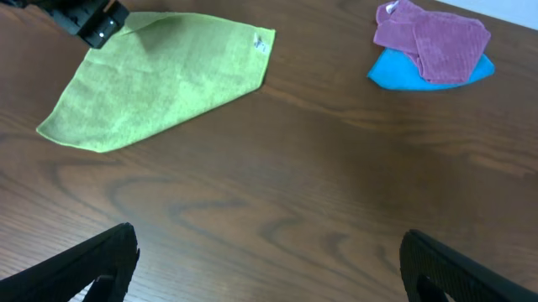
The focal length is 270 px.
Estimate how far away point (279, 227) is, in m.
0.400
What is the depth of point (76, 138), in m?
0.418
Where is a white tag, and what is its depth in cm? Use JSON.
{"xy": [261, 45], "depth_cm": 49.9}
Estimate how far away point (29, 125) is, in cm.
42.1
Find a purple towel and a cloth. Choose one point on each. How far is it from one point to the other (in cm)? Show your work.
Purple towel: pixel (441, 38), depth ≈ 48.8 cm
Cloth: pixel (181, 61), depth ≈ 47.4 cm
Gap in the image plane ≈ 46.7 cm
Depth gap = 48.8 - 47.4 = 1.4 cm
Straight-line distance = √(gap in the image plane² + depth gap²) = √(46.7² + 1.4²) = 46.7 cm
